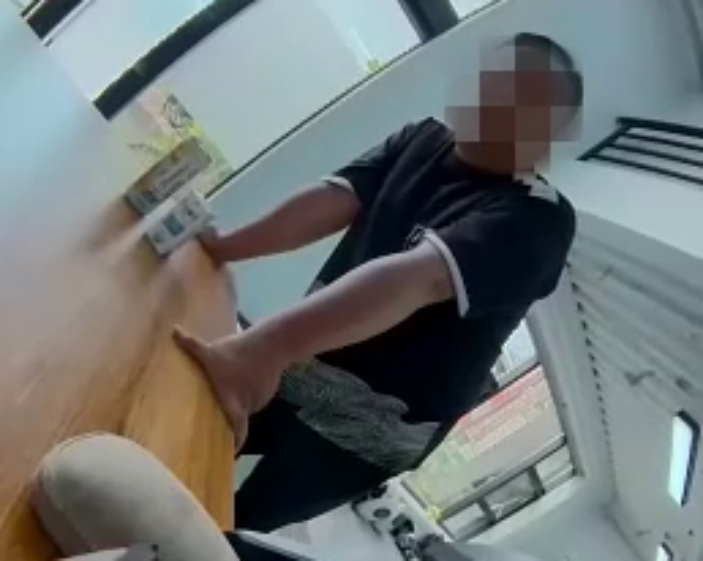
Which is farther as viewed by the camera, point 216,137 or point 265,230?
point 216,137

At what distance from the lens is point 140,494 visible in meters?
0.174

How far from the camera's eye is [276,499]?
78.0 cm

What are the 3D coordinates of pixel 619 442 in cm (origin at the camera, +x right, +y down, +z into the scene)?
(289.1, 160.5, 380.2)

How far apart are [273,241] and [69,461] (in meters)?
0.694

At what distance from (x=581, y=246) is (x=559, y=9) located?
1.826 meters

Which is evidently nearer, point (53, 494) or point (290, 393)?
point (53, 494)

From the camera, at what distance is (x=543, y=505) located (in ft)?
15.175

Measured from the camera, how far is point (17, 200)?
0.329 meters

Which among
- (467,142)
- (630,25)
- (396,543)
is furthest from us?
(396,543)

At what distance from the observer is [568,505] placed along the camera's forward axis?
179.34 inches

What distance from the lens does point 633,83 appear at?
309.3cm

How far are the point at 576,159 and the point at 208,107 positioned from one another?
9.327 feet

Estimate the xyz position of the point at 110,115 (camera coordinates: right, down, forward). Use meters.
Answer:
(-1.710, -1.264, 2.675)

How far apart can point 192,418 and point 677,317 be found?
2.873 meters

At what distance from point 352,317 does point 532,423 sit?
4.619 metres

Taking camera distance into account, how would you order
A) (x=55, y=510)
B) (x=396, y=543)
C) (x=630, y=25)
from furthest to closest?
(x=396, y=543) → (x=630, y=25) → (x=55, y=510)

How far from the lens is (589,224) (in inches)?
98.21

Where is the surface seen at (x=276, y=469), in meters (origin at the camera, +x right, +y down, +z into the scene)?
(-0.150, 0.388, 0.774)

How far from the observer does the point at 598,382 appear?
12.477 feet

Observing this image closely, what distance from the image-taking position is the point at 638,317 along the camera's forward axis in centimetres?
268.6

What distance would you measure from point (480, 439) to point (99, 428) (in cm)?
470.4
